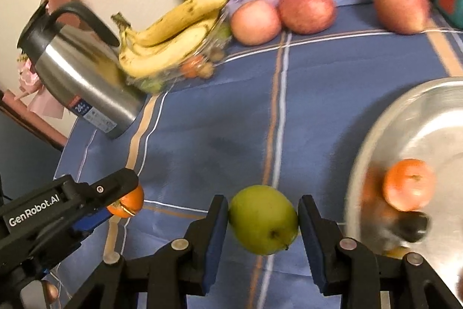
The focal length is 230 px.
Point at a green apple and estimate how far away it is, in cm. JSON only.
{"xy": [262, 224], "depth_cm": 10.5}
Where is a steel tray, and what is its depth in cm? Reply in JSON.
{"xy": [449, 125], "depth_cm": 15.8}
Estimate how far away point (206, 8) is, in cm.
26.7
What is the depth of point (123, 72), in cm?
33.7
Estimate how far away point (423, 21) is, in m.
0.19
